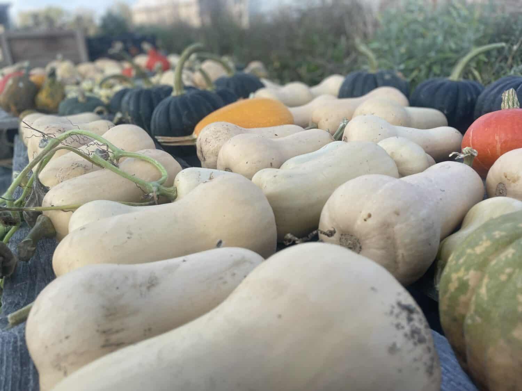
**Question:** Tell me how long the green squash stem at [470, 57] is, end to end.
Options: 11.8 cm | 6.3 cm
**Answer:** 11.8 cm

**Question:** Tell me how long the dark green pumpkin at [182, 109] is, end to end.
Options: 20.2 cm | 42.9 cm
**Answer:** 20.2 cm

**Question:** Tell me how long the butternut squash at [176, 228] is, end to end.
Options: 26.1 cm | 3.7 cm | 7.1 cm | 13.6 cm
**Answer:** 26.1 cm

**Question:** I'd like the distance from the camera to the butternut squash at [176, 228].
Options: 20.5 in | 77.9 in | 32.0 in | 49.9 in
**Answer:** 32.0 in

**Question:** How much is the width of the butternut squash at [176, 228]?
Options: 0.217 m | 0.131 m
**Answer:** 0.131 m

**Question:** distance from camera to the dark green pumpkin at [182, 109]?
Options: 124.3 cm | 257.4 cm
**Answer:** 124.3 cm

